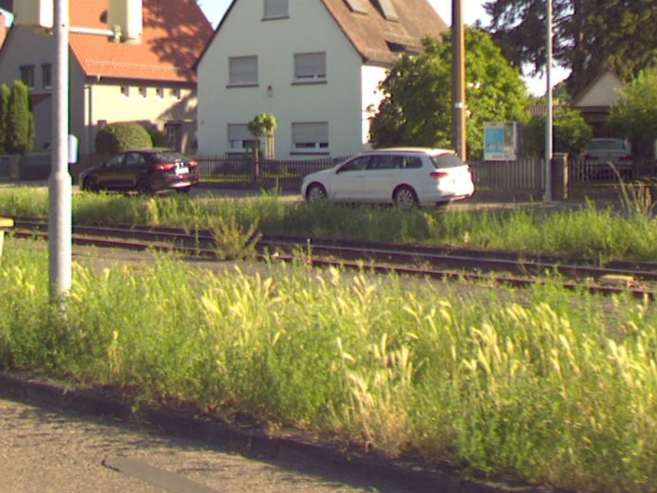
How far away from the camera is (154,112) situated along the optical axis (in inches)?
2005

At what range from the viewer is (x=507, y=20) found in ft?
189

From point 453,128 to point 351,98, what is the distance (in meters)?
11.5

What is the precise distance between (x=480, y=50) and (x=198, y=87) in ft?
48.1

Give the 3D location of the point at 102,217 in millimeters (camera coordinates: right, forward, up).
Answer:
(-4508, 19869, 566)

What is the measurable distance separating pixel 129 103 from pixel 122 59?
87.3 inches

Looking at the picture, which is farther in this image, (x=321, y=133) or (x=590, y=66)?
(x=590, y=66)

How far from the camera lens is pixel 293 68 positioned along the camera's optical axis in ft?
131

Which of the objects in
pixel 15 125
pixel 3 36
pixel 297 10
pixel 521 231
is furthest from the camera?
pixel 3 36

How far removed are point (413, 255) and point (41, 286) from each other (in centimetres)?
739

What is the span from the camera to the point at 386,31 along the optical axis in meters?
42.1

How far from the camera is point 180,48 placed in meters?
53.9

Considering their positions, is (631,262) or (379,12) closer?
(631,262)

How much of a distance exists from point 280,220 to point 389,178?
7654mm

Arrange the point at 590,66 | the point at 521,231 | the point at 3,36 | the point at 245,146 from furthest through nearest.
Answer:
the point at 3,36, the point at 590,66, the point at 245,146, the point at 521,231

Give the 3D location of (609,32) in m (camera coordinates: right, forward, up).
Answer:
(14.23, 50.56, 10.54)

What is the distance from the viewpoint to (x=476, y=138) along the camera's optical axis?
99.4 feet

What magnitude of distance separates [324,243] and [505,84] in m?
18.0

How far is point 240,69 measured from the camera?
41439 millimetres

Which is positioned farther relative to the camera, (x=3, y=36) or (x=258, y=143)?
(x=3, y=36)

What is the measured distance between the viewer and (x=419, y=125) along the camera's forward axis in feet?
98.5

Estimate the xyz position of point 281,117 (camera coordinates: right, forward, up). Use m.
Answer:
(-1.93, 40.46, 5.10)

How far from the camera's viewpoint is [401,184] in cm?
2426
